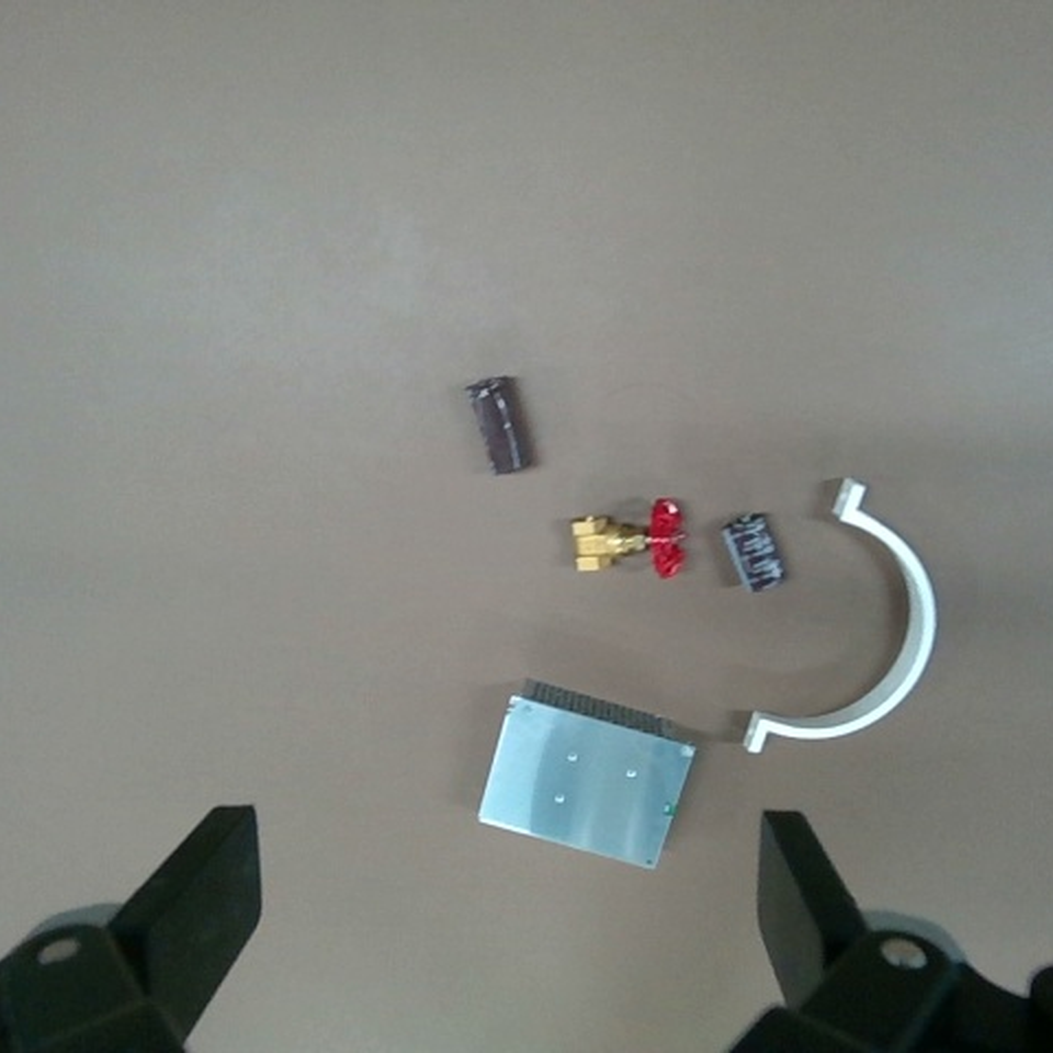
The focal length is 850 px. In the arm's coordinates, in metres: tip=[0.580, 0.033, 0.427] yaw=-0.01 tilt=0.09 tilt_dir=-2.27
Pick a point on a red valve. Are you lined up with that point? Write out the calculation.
Red valve: pixel (665, 531)
Where the gripper would land: (580, 533)
Error right in the picture ≈ 0.056 m
Error up in the picture ≈ 0.003 m
Picture right, in the arm's axes = (cos(yaw), sin(yaw)) = (cos(-0.01), sin(-0.01)) = (1.000, -0.010)
Picture up, in the arm's axes = (-sin(yaw), cos(yaw)) = (0.010, 1.000)
Move = error right × picture right + error up × picture up = 0.056 × (1.000, -0.010) + 0.003 × (0.010, 1.000) = (0.056, 0.002) m
Goal = tip + move = (0.580, 0.033) + (0.056, 0.002) = (0.636, 0.035) m
Distance to move = √(0.056² + 0.002²) = 0.056 m
Lined up (within 0.02 m)? 0.056 ≥ 0.02, so no
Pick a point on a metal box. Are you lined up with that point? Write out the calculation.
Metal box: pixel (586, 777)
Where the gripper would land: (580, 533)
Error right in the picture ≈ 0.002 m
Error up in the picture ≈ -0.169 m
Picture right, in the arm's axes = (cos(yaw), sin(yaw)) = (cos(-0.01), sin(-0.01)) = (1.000, -0.010)
Picture up, in the arm's axes = (-sin(yaw), cos(yaw)) = (0.010, 1.000)
Move = error right × picture right + error up × picture up = 0.002 × (1.000, -0.010) + (-0.169) × (0.010, 1.000) = (0.000, -0.169) m
Goal = tip + move = (0.580, 0.033) + (0.000, -0.169) = (0.580, -0.136) m
Distance to move = √(0.000² + (-0.169)²) = 0.169 m
Lined up (within 0.02 m)? 0.169 ≥ 0.02, so no
